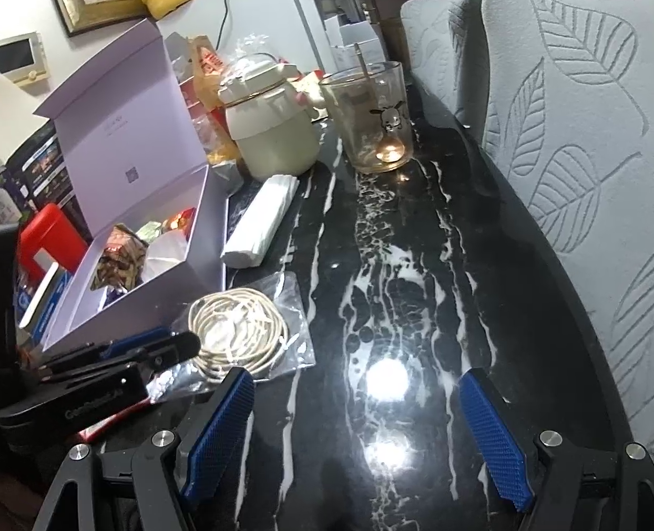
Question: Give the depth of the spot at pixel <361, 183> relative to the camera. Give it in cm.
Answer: around 33.4 centimetres

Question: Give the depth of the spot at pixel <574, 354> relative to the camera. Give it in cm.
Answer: around 13.6 centimetres

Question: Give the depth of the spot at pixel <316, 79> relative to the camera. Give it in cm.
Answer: around 59.9 centimetres

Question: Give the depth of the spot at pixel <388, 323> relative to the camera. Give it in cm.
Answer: around 19.9 centimetres

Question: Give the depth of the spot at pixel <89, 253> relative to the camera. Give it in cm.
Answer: around 37.6 centimetres

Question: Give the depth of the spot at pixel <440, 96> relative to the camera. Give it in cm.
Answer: around 52.9 centimetres

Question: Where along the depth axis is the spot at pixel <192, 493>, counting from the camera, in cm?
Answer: around 6.1 centimetres

